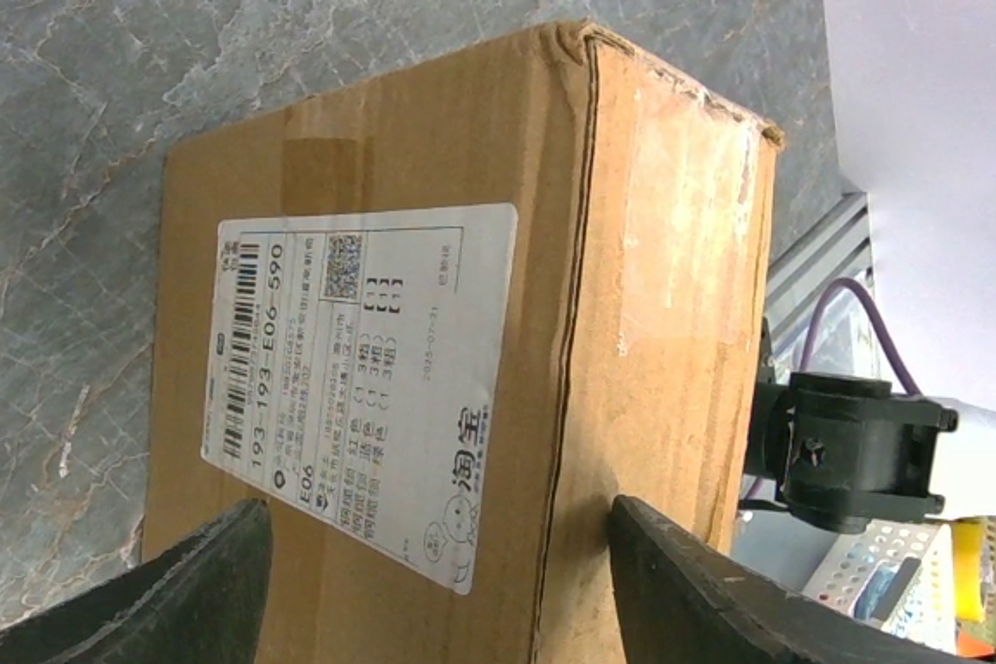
Operator: How far is the cardboard box at (x=497, y=208) from where the fingertips are in mm? Reply in plain English.
Robot: My estimate: 59 mm.
